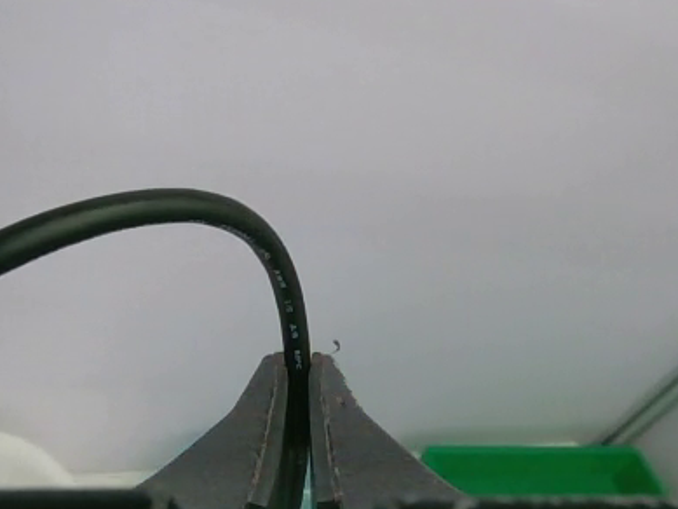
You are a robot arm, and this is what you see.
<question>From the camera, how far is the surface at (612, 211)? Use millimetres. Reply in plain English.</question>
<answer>I'd estimate 630 mm.</answer>
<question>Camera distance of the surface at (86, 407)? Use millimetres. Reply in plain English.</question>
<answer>Its depth is about 601 mm.</answer>
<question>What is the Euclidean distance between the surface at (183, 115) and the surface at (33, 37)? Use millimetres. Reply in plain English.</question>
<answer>It's about 96 mm.</answer>
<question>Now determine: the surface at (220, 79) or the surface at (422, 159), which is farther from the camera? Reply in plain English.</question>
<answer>The surface at (422, 159) is farther.</answer>
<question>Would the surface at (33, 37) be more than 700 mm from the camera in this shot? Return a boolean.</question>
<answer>False</answer>
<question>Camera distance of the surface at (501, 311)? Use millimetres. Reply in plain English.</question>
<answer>It's 696 mm away.</answer>
